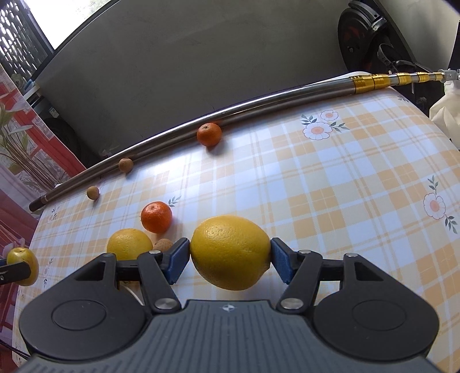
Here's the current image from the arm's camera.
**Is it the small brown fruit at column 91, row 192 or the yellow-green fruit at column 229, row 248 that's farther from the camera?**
the small brown fruit

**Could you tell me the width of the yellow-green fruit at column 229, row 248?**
0.047 meters

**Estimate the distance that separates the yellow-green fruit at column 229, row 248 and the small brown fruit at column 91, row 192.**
0.355 meters

